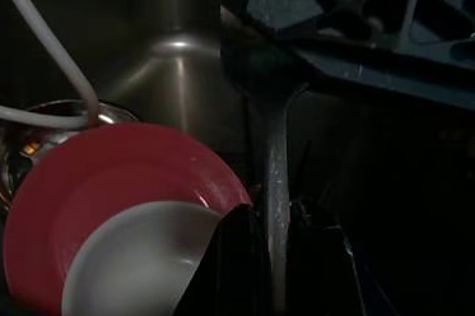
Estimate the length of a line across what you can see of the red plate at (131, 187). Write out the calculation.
Real size: about 18.4 cm
Opposite edges: (5, 265), (201, 145)
Size in the image = sqrt((201 - 5)^2 + (265 - 145)^2) = 230 px
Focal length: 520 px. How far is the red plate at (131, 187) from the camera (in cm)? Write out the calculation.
Distance = focal length * real size / size in the image = 520 * 18.4 / 230 = 41.6 cm
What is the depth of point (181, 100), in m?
0.659
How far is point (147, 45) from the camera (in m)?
0.651
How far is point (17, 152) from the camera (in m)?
0.483
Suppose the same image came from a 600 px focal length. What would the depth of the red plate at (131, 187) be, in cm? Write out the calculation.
Distance = focal length * real size / size in the image = 600 * 18.4 / 230 = 48.0 cm
